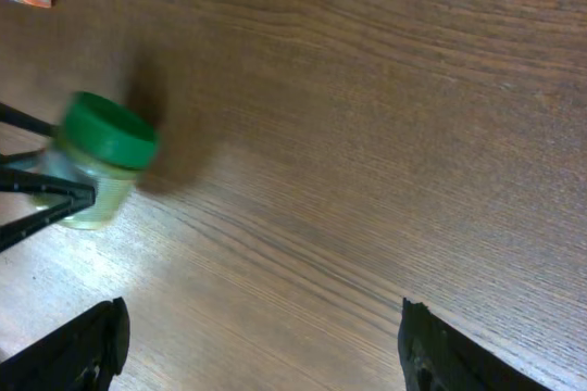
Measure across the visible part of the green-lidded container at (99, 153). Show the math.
True size ≈ 5.9 cm
Edges: (52, 143), (132, 187)
Size in pixels = √((132 - 52)² + (187 - 143)²) = 91 px
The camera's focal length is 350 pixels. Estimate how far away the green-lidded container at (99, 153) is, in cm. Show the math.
Distance = focal length · true size / size in pixels = 350 · 5.9 / 91 = 22.7 cm
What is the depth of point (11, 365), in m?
0.061
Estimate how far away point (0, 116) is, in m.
0.254
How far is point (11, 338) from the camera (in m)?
0.448
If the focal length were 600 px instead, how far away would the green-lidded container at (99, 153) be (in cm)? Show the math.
Distance = focal length · true size / size in pixels = 600 · 5.9 / 91 = 38.9 cm
